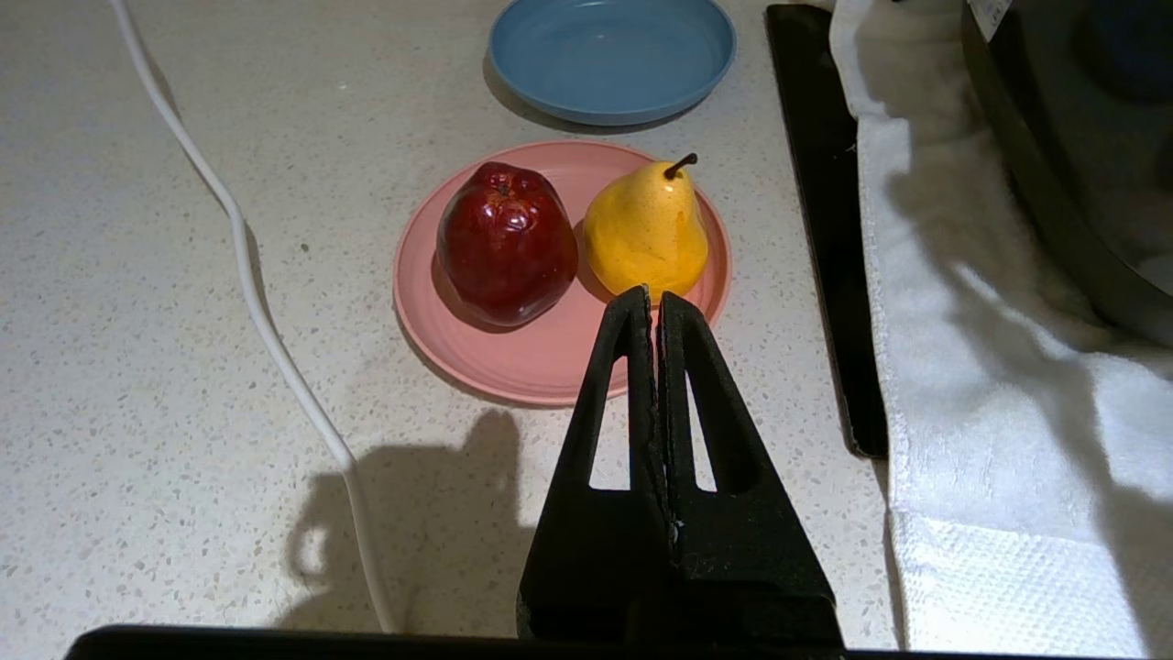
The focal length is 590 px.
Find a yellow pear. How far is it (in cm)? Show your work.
Location: (646, 230)
Opposite edges: (582, 242), (705, 223)
Size in the image = √((705 - 582)² + (242 - 223)²) = 124 px
Actual size ≈ 6.1 cm
Depth = focal length × actual size / size in the image = 590 × 6.1 / 124 = 29.0 cm
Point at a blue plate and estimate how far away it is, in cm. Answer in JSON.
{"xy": [613, 55], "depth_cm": 45.7}
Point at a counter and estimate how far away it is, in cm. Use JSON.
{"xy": [184, 458], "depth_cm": 27.7}
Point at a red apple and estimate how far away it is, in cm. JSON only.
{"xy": [504, 242], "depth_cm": 26.1}
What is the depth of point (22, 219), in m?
0.357
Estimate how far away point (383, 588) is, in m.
0.247
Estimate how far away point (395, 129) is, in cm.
40.6
